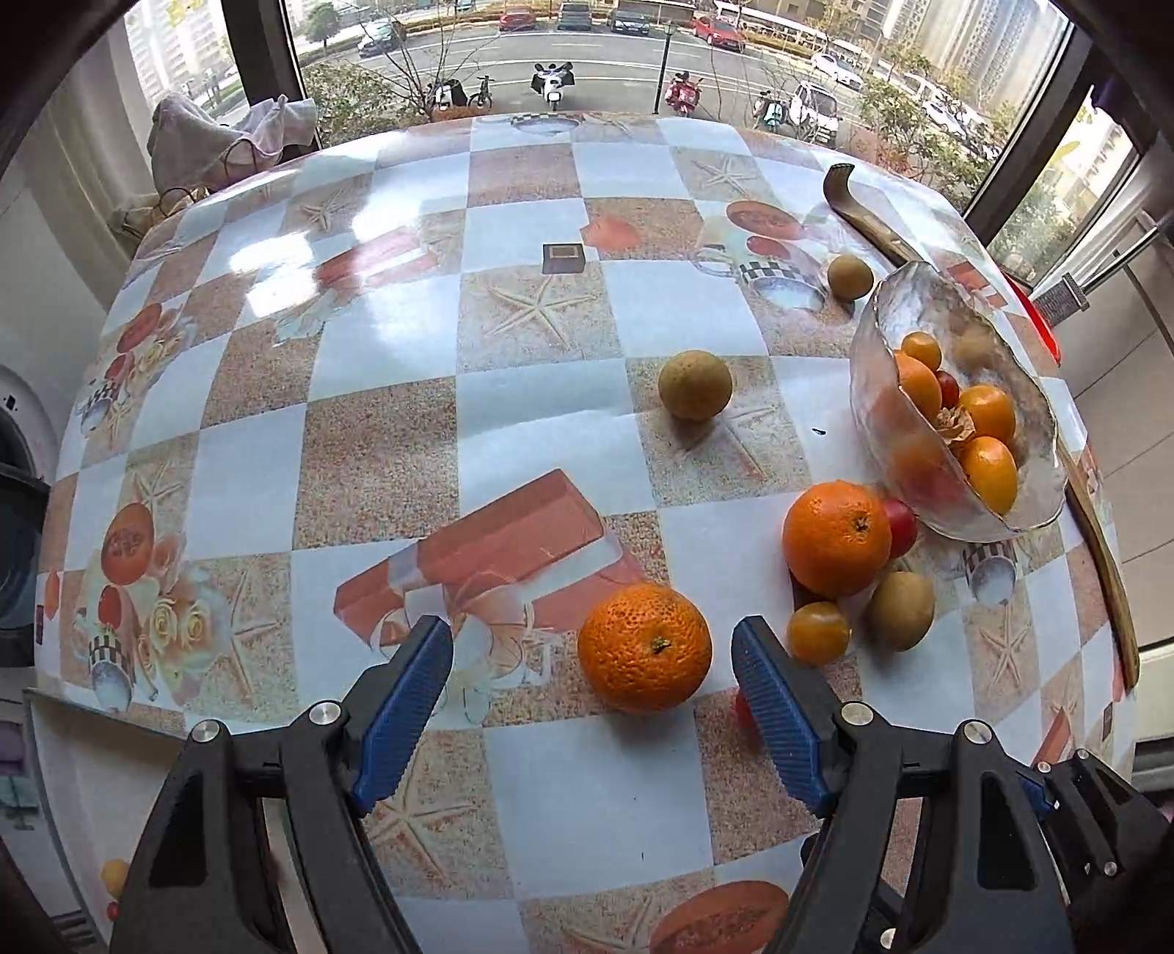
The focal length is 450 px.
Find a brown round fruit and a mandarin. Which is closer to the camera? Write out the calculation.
Brown round fruit: pixel (695, 382), depth ≈ 14.8 cm
Mandarin: pixel (646, 647), depth ≈ 10.9 cm
Compare the depths: 10.9 < 14.8
Answer: mandarin
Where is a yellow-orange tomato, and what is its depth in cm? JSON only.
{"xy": [980, 468], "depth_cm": 13.9}
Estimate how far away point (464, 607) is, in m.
0.137
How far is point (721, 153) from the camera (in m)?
0.239
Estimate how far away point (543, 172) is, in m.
0.220
